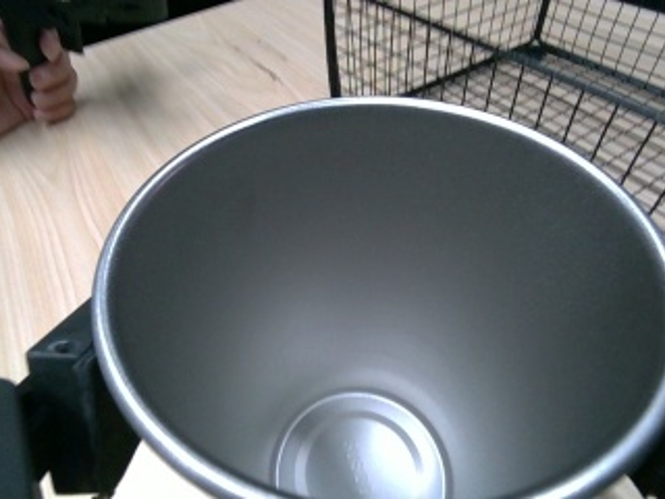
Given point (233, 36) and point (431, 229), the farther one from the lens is point (233, 36).
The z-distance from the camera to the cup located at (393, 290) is 11.6 cm.
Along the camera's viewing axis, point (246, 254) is 9.7 cm out.
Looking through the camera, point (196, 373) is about 8.6 cm away.
